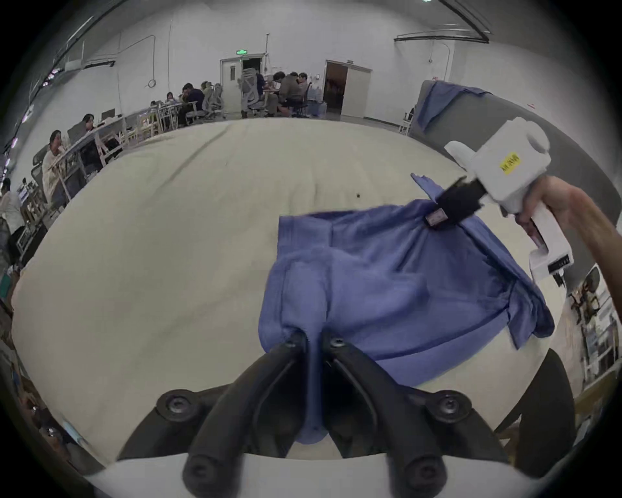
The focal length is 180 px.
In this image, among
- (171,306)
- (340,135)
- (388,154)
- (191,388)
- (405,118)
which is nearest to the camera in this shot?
(191,388)

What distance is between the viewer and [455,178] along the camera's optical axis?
22.08 inches

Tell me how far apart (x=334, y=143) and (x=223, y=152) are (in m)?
0.37

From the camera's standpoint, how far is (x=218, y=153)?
43.9 cm

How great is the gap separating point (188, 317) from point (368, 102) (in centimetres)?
799.7

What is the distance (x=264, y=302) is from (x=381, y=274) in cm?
12.7

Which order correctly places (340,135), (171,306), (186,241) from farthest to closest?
(340,135) > (186,241) > (171,306)

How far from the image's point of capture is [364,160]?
1.572 feet

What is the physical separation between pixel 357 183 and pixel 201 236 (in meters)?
0.31

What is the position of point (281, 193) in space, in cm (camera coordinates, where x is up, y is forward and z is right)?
(9.8, 30.8, -5.2)

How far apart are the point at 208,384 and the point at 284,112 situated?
4.36 m

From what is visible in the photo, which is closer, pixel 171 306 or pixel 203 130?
pixel 171 306

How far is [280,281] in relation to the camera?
7.12 inches

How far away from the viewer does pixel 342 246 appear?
8.80 inches

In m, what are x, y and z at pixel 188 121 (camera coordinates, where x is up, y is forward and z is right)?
(3.020, 3.022, -2.903)

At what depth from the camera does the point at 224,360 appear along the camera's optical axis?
0.433 feet

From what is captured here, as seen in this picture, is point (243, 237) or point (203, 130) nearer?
point (243, 237)

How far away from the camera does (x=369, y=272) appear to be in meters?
0.19

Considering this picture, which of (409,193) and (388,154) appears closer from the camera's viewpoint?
(409,193)

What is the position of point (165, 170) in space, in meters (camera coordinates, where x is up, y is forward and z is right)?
(0.218, 0.371, -0.399)

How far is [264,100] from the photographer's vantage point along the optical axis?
2.72 m

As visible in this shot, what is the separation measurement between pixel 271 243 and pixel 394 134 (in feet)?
4.10

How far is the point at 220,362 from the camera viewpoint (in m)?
0.13
